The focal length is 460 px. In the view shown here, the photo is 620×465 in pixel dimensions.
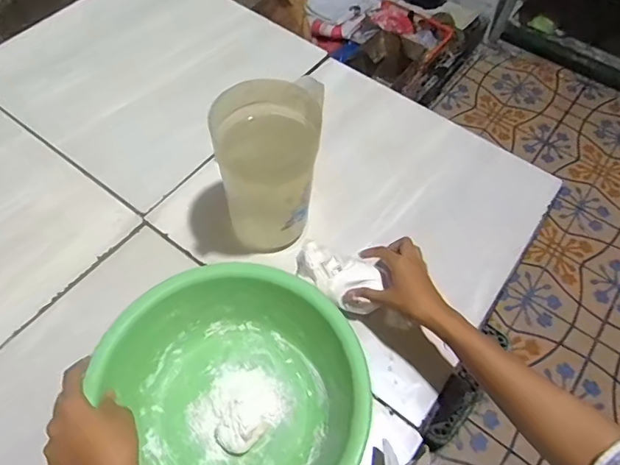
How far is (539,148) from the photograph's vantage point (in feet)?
6.487

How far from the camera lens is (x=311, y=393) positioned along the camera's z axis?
0.572 metres

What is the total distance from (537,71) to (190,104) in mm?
1994

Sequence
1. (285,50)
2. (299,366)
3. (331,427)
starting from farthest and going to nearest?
(285,50) > (299,366) > (331,427)

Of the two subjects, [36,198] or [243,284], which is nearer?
[243,284]

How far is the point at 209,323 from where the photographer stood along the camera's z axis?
23.57 inches

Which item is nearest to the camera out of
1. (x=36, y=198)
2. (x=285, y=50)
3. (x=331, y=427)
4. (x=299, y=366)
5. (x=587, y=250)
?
(x=331, y=427)

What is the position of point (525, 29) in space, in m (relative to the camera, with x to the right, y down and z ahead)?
(1.055, -0.997, 2.242)

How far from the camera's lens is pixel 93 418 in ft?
1.384

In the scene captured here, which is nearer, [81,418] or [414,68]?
[81,418]

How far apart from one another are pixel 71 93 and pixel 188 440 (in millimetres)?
588

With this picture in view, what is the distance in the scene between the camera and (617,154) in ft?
6.320

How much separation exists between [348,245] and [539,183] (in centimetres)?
33.4

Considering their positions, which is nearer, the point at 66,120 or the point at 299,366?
the point at 299,366

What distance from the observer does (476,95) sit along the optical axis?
213.5cm

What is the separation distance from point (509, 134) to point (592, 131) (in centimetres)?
36.2

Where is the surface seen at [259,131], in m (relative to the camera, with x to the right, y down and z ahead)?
(-0.061, -0.123, 0.557)

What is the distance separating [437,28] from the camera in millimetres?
2060

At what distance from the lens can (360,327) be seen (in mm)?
626

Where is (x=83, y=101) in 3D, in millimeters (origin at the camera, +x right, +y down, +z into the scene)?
(-383, -221, 775)

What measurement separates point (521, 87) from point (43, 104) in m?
2.078

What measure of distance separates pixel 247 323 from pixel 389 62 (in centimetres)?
141.0

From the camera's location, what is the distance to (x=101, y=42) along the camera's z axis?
777 millimetres
